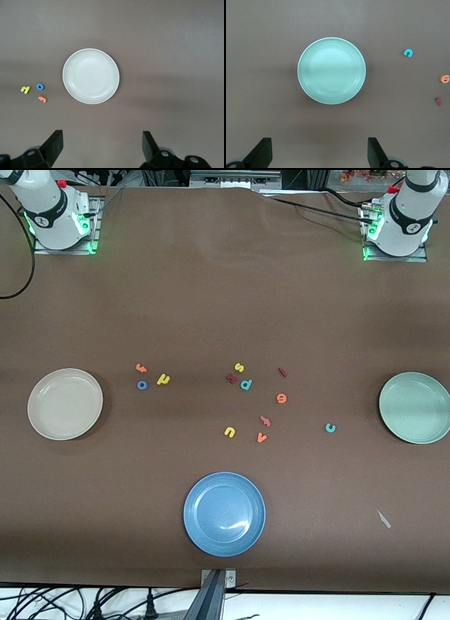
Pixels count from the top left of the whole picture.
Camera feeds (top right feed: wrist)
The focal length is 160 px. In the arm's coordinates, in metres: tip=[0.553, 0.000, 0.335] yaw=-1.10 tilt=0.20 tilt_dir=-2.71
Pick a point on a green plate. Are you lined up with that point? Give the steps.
Green plate: pixel (331, 70)
Where the gripper would land: (327, 68)
Error right in the image ≈ 0.012 m
Error up in the image ≈ -0.006 m
Image right, in the arm's axes = (cos(yaw), sin(yaw)) = (cos(-1.10), sin(-1.10)) = (0.454, -0.891)
Image up, in the arm's axes = (-sin(yaw), cos(yaw)) = (0.891, 0.454)
Move = error right × image right + error up × image up = 0.012 × (0.454, -0.891) + (-0.006) × (0.891, 0.454) = (0.000, -0.013) m
Goal = tip + move = (0.553, 0.000) + (0.000, -0.013) = (0.553, -0.013) m
Distance to move = √(0.000² + (-0.013)²) = 0.013 m
Lined up (within 0.02 m)? 0.013 < 0.02, so yes
